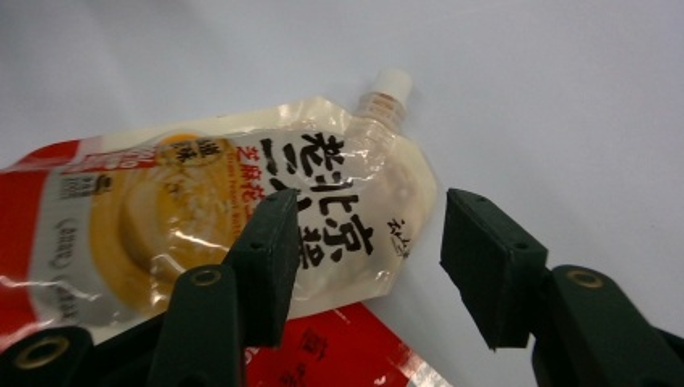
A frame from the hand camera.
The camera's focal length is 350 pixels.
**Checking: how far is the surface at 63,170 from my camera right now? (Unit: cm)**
Its depth is about 12.1 cm.

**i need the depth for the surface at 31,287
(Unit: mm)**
104 mm.

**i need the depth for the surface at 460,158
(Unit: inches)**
6.4 in from the camera.

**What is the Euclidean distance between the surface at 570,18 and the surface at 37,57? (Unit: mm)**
~277 mm

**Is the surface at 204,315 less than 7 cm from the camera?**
Yes

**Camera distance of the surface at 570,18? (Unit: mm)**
About 200 mm.

